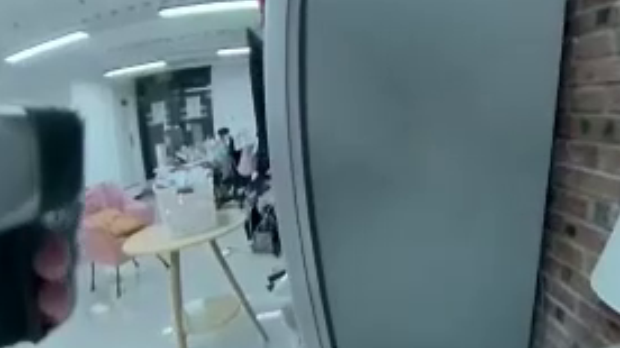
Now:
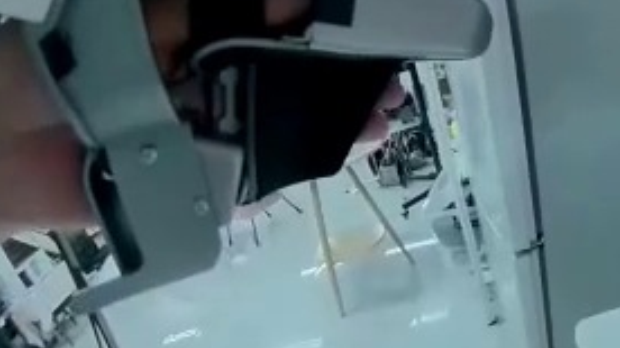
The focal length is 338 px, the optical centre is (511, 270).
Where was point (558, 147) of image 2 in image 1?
[346, 278]
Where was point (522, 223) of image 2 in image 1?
[315, 338]
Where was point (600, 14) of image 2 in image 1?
[385, 173]
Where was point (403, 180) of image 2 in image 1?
[276, 249]
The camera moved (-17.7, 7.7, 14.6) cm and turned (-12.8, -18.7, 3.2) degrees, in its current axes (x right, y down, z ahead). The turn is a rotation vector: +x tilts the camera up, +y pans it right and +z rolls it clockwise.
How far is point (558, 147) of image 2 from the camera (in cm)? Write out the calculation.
Same point in image 1: (346, 278)
Lens distortion: too large to triangulate
Estimated depth ~ 51.2 cm
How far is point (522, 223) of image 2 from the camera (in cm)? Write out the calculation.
Same point in image 1: (315, 338)
Lens distortion: too large to triangulate
Estimated depth ~ 56.6 cm
